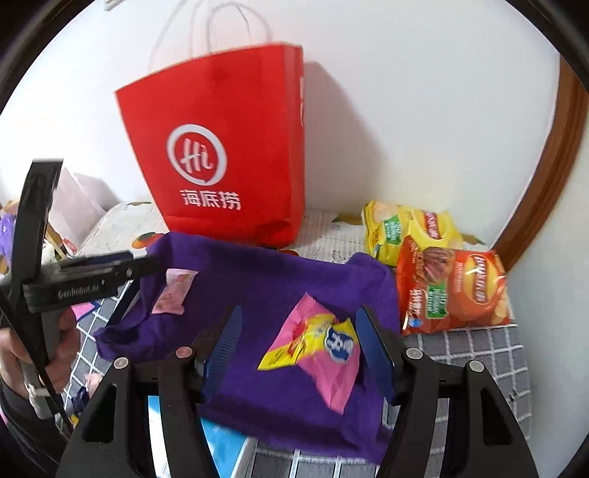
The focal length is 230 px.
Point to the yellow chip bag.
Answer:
(409, 228)

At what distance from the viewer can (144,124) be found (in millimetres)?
197

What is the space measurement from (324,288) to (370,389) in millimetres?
132

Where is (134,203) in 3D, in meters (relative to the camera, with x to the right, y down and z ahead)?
(-0.394, -0.112, 0.434)

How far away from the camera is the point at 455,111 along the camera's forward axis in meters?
0.227

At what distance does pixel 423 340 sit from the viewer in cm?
22.7

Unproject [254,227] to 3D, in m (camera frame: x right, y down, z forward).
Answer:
(-0.060, -0.031, 0.301)

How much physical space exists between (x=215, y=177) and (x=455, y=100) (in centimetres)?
35.0

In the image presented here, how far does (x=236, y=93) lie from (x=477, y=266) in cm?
33.6

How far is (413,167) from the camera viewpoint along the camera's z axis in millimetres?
314

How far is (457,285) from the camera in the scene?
222 mm

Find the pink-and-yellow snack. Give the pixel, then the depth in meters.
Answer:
(317, 346), 0.174 meters

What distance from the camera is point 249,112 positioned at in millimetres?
186

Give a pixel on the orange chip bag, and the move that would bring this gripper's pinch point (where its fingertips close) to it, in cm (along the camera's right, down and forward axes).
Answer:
[453,287], offset (18.2, 0.7, 9.3)

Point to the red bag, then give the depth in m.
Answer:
[221, 154], 0.223 m

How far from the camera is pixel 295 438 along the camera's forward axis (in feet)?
0.488

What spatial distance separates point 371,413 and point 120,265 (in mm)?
244

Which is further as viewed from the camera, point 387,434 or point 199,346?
point 387,434

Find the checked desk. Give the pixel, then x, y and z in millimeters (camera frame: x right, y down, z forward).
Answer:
[479,353], at (237, 136, 205)

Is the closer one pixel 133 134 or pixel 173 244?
pixel 133 134

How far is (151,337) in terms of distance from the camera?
0.227 meters

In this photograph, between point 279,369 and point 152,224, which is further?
point 152,224
